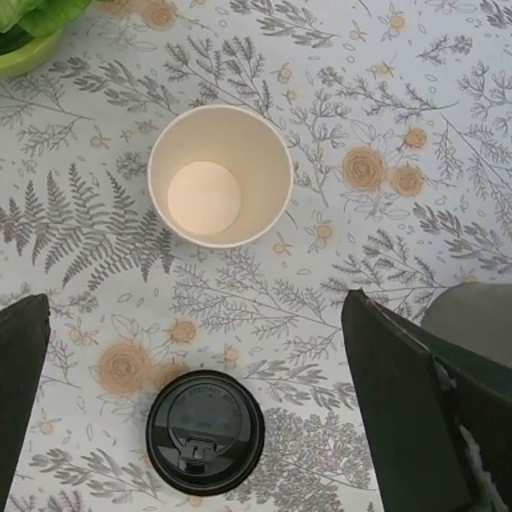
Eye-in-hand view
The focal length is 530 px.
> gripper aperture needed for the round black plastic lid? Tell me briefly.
The width across the round black plastic lid works out to 91 mm.
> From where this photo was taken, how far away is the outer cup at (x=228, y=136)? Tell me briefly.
The camera sees the outer cup at (x=228, y=136) at a depth of 366 mm.
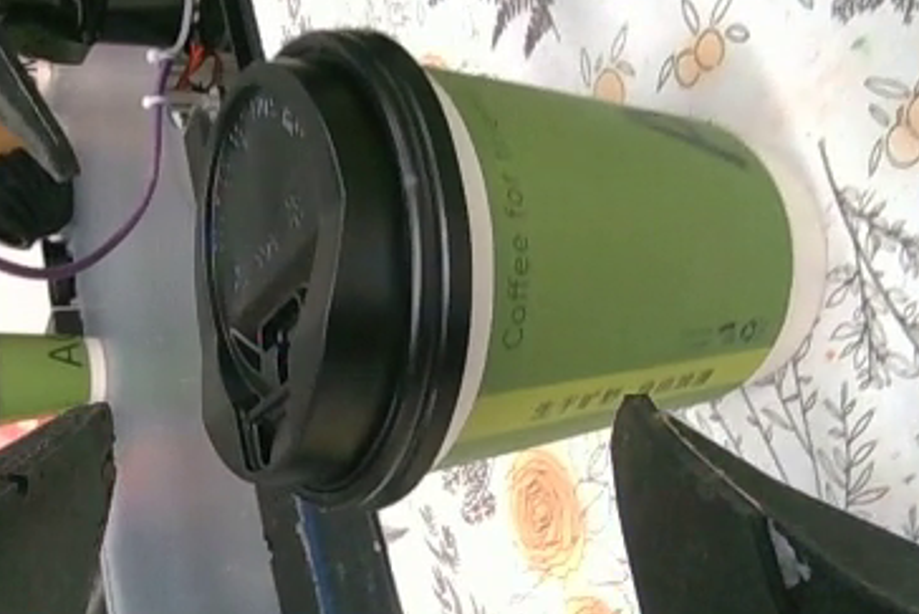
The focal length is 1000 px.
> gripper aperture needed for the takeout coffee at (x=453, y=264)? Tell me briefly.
The width across the takeout coffee at (x=453, y=264) works out to 71 mm.
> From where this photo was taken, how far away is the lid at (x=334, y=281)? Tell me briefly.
The camera sees the lid at (x=334, y=281) at a depth of 149 mm.
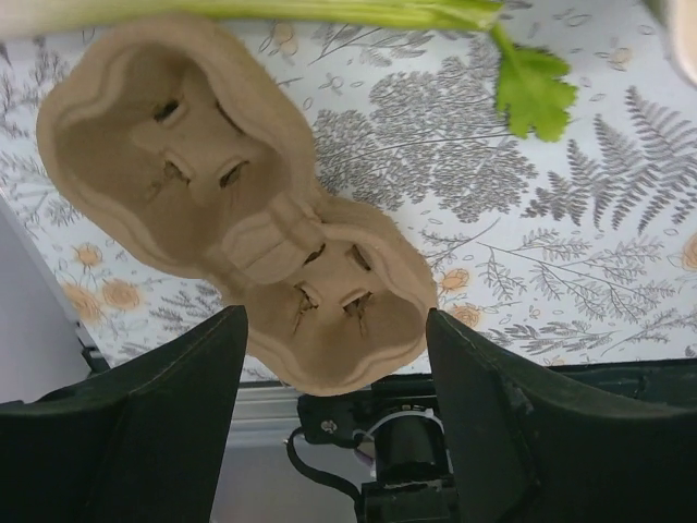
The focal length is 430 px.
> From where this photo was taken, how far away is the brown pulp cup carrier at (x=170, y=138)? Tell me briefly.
The camera sees the brown pulp cup carrier at (x=170, y=138) at a depth of 220 mm.
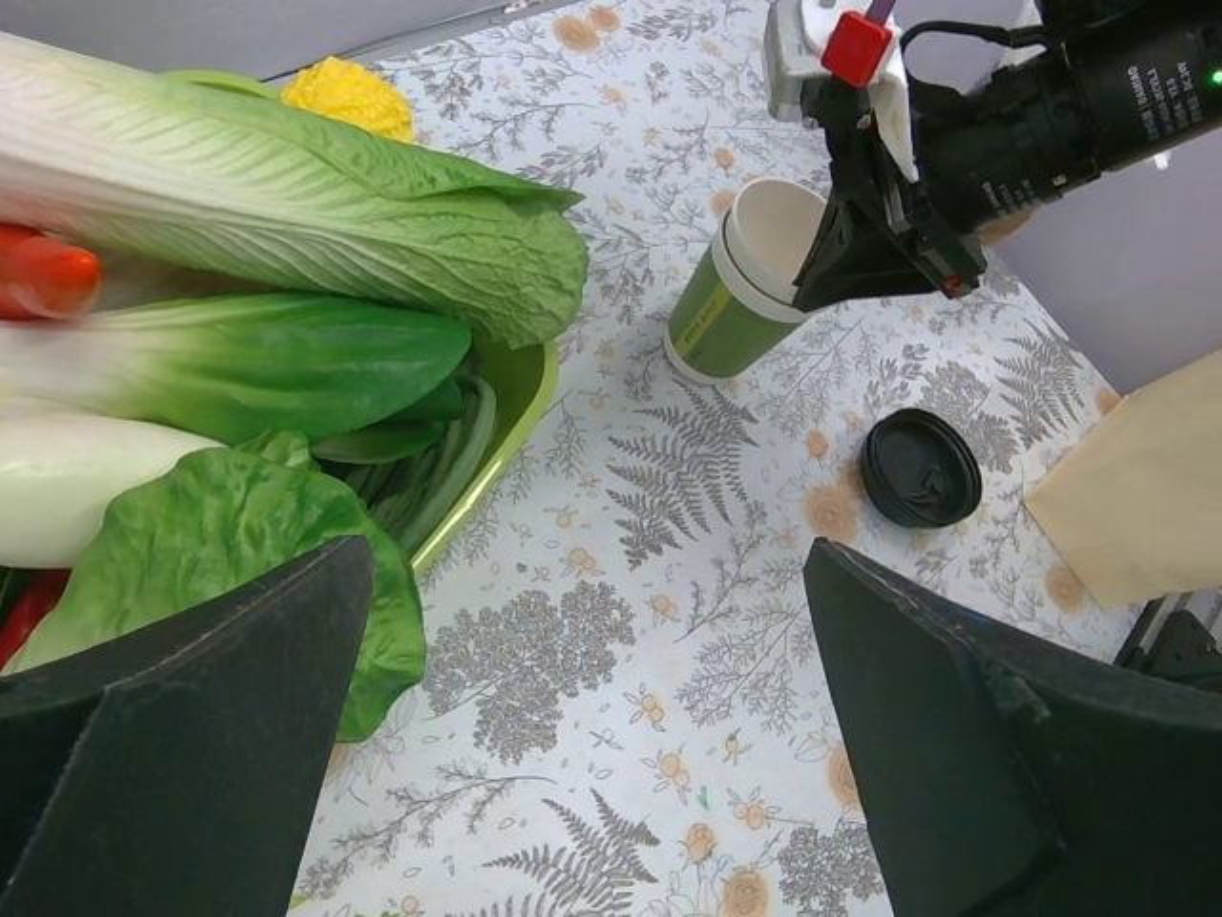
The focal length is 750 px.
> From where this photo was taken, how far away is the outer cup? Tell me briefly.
The camera sees the outer cup at a depth of 454 mm.
